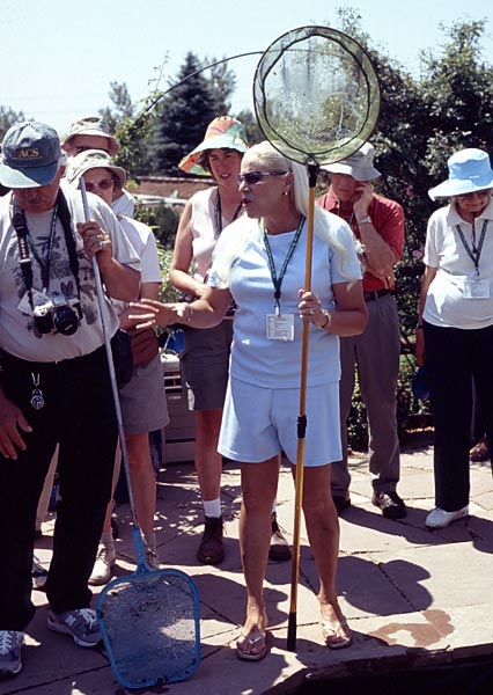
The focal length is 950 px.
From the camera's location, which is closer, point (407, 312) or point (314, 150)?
point (314, 150)

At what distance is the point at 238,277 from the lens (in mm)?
3732

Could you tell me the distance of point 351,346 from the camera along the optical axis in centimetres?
525

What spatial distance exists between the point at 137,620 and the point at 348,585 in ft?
4.07

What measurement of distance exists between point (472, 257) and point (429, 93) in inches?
119

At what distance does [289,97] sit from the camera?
11.7ft

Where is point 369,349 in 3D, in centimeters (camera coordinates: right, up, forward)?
(68, -1, 525)

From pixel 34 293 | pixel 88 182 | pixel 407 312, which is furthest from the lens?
pixel 407 312

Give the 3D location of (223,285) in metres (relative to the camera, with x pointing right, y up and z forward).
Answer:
(-0.09, 0.25, 3.89)

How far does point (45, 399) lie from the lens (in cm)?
365

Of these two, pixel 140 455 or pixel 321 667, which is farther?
pixel 140 455

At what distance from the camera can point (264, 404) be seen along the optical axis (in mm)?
3684

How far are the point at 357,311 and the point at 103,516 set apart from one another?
4.40ft

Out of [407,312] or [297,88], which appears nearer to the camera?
[297,88]

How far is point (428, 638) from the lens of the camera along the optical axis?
3.89 m

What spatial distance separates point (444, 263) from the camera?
5.12m

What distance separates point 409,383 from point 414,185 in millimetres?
1584

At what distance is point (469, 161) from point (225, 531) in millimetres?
2363

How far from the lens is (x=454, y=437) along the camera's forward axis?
5.21 m

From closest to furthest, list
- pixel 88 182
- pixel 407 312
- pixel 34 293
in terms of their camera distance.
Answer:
pixel 34 293, pixel 88 182, pixel 407 312

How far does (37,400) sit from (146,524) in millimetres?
1145

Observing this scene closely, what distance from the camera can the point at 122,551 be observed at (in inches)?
194

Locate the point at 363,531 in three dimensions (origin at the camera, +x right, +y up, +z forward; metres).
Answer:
(0.64, -1.00, 5.21)
